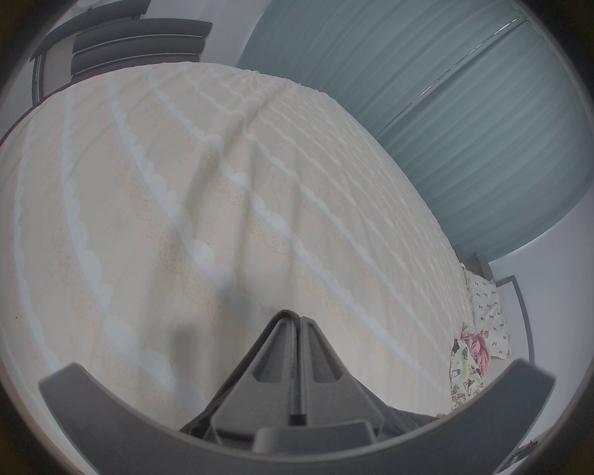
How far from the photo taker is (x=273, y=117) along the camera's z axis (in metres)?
0.282

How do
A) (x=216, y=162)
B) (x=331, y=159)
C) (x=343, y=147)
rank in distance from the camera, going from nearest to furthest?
(x=216, y=162) → (x=331, y=159) → (x=343, y=147)

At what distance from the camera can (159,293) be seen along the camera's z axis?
3.29 inches

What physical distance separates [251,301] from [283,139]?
25.9 centimetres

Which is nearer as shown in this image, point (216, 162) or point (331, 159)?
point (216, 162)

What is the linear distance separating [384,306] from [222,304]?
0.686 feet

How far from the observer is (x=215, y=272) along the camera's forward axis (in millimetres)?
112

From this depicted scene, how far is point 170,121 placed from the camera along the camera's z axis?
14.6 cm

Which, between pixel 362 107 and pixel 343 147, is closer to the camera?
pixel 343 147

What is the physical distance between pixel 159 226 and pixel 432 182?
1.611 meters

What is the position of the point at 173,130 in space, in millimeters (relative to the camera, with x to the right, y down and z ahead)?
(-150, -131, 143)

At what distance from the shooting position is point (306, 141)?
0.293 meters

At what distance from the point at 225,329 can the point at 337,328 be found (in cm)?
10.9

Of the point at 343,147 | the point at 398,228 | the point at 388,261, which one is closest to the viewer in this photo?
the point at 388,261

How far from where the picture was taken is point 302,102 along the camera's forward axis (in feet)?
1.469

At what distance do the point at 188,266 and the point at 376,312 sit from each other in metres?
0.219

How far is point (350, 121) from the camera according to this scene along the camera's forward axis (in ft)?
2.315

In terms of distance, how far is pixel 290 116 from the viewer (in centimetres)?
32.8

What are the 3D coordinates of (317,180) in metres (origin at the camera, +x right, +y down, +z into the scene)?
(0.033, -0.090, 0.243)

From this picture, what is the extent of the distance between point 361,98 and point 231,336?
5.185 feet

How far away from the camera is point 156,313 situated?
78 millimetres

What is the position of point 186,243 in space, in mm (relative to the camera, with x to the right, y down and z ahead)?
(-82, 4, 106)

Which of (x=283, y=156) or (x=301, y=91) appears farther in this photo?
(x=301, y=91)
